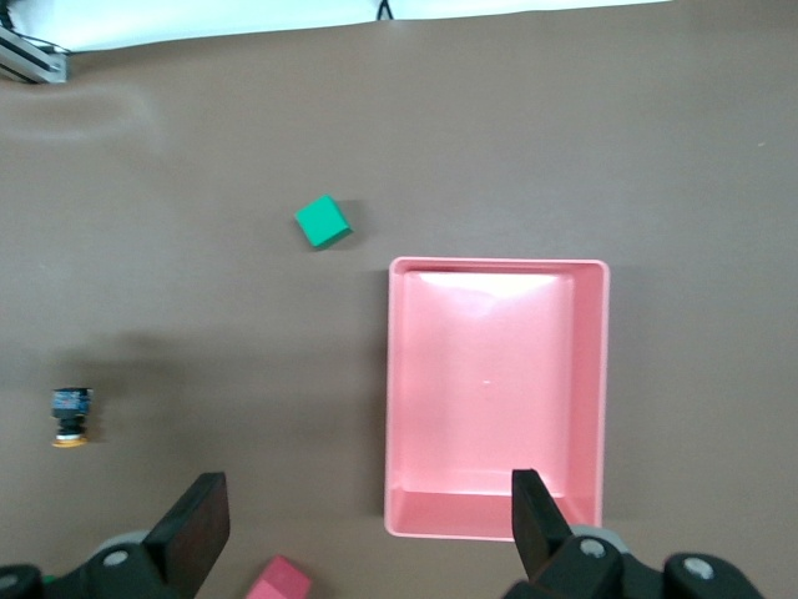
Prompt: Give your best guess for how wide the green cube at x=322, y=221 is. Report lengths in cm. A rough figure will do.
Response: 5

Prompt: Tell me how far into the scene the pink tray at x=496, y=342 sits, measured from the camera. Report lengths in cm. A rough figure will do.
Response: 64

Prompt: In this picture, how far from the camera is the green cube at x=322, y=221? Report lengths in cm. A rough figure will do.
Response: 60

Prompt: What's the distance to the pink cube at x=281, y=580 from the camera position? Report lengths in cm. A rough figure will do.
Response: 63

